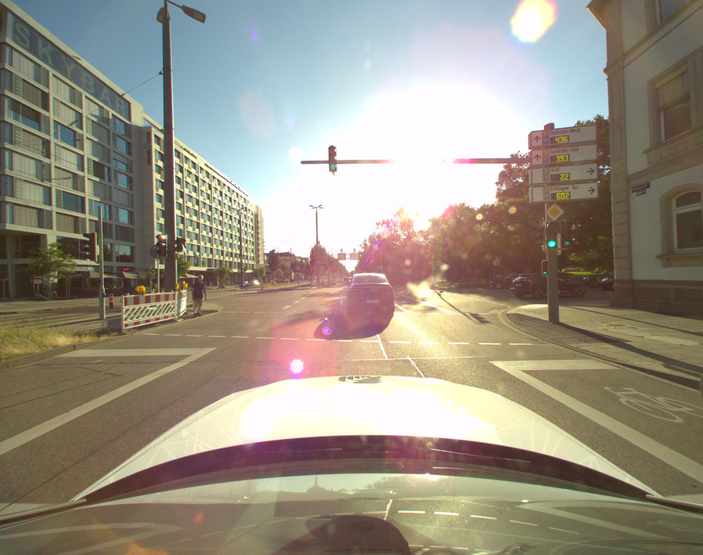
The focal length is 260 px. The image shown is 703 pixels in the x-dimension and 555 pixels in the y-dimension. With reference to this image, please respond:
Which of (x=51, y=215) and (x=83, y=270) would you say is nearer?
(x=51, y=215)

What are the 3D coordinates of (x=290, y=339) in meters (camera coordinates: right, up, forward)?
(-1.71, -1.62, 6.82)

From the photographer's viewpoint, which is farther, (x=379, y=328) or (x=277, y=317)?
(x=277, y=317)

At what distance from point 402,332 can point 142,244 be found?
195ft

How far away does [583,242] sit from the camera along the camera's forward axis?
38915 mm

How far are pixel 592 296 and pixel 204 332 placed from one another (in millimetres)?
20999

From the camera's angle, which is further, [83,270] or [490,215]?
[83,270]

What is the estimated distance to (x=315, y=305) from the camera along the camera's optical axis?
14732 millimetres

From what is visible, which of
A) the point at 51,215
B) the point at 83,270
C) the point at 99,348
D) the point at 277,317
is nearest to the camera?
the point at 99,348

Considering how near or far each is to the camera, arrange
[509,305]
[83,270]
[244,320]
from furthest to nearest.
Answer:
[83,270]
[509,305]
[244,320]

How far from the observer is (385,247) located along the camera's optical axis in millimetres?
56380

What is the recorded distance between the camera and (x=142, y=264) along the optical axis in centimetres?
4940

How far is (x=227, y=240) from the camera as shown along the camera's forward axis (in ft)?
259

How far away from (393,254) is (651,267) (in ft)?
139

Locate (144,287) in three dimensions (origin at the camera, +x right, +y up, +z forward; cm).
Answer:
(-3429, -193, 4250)

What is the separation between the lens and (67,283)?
1252 inches

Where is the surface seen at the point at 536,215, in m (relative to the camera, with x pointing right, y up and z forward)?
(27.04, 9.06, 39.61)

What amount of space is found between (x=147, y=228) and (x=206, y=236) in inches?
716

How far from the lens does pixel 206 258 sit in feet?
221

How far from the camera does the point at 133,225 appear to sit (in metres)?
47.8

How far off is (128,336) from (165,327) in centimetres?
132

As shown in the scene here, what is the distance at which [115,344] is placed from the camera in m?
6.35

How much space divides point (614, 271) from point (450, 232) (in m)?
48.9
